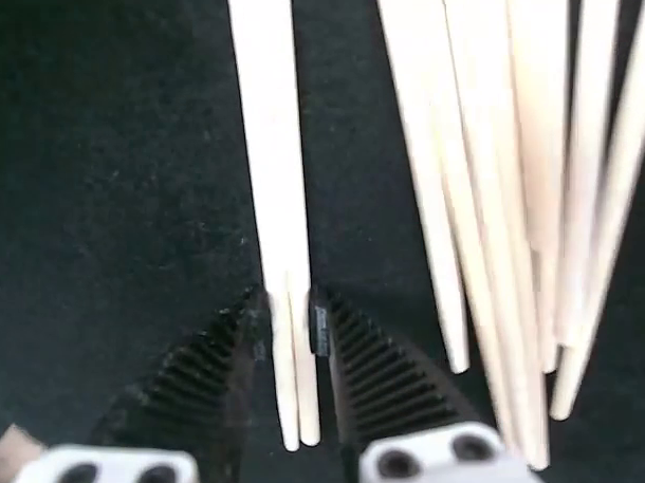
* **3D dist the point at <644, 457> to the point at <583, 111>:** 11.9 centimeters
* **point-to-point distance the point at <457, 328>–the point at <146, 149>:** 8.5 centimeters
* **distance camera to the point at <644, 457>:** 15.1 centimeters
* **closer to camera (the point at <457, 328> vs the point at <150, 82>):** The point at <150, 82>
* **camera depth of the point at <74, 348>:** 12.7 centimeters
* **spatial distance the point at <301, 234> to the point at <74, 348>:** 6.9 centimeters
